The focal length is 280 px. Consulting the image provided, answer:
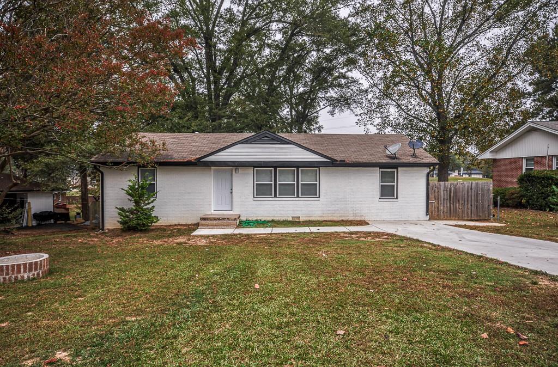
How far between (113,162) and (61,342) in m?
10.1

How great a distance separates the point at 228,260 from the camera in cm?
645

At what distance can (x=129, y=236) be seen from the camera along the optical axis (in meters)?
10.1

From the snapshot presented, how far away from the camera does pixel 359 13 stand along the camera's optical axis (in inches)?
847

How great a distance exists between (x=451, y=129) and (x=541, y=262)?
46.6 feet

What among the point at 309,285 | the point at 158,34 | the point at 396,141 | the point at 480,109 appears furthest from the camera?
the point at 480,109

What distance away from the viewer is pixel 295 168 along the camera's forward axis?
1291 cm

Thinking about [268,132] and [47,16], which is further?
[268,132]

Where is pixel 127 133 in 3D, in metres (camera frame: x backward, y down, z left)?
(-8.58, -1.50, 4.58)

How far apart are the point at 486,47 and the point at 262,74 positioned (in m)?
16.4

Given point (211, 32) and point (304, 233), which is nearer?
point (304, 233)

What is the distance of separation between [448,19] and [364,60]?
5936 millimetres

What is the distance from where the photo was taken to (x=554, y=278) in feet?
16.5

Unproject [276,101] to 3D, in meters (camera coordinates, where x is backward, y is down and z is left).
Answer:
(-23.77, -6.90, 0.25)

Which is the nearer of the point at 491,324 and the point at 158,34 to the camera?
the point at 491,324

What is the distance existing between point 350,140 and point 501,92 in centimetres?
1097

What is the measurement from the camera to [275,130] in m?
23.8

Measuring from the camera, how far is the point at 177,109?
848 inches

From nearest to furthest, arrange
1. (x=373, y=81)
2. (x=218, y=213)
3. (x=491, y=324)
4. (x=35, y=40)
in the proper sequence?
(x=491, y=324) → (x=35, y=40) → (x=218, y=213) → (x=373, y=81)

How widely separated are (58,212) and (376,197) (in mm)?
21494

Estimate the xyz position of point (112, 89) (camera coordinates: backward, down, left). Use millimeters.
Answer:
(-7484, -2473, 4381)

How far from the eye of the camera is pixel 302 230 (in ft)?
34.1

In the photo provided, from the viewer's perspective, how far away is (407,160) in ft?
41.8
